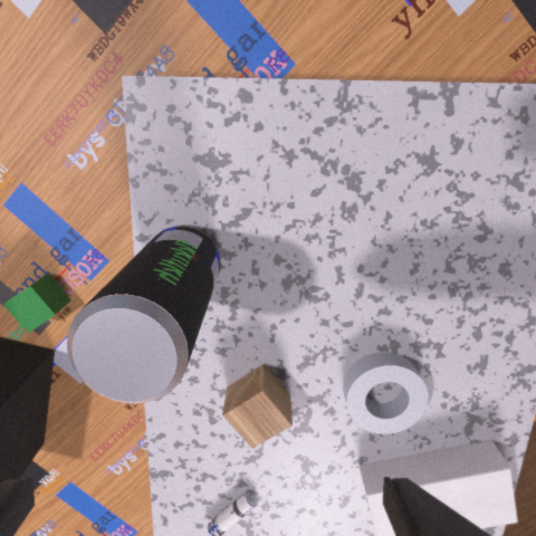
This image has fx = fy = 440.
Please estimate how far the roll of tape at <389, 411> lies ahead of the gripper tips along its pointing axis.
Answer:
roughly 21.8 cm
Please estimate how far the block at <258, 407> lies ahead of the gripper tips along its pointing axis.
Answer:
roughly 19.5 cm
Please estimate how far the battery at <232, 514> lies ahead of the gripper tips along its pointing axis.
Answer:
roughly 23.6 cm
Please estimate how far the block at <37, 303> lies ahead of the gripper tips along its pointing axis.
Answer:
roughly 20.3 cm
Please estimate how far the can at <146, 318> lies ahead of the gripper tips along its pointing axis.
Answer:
roughly 8.3 cm
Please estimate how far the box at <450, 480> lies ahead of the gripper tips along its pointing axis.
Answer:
roughly 20.3 cm
